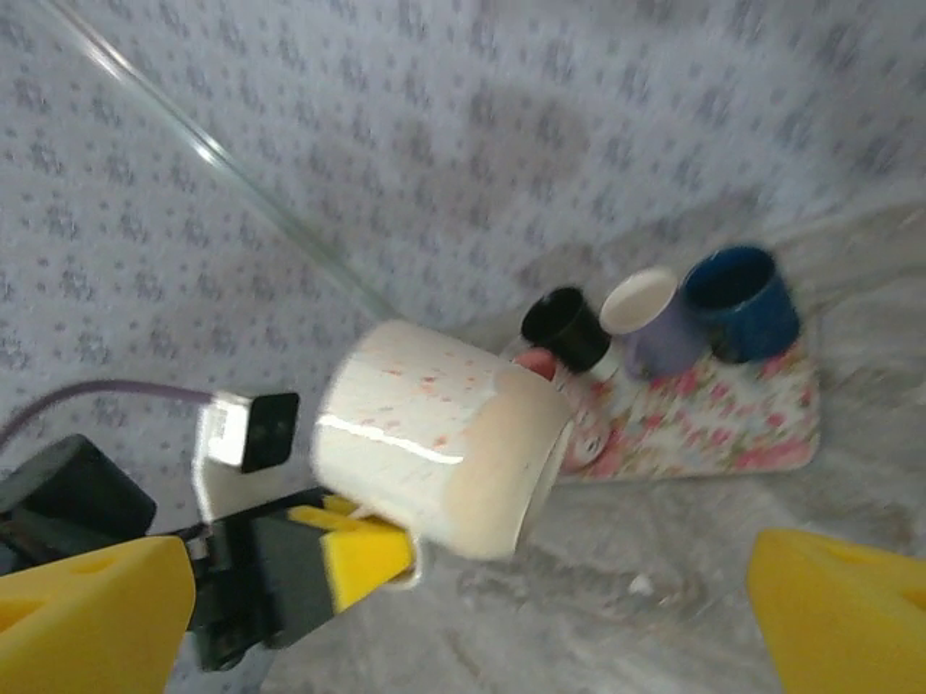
Prompt: Along the tool's pointing axis, how far past the tip is the white mug seen at (x=439, y=434)?
A: 64 mm B: 121 mm
Response: B

Prompt: left/right distance from the fingertips to the white mug seen at (x=439, y=434)
Response: Left: 11 mm.

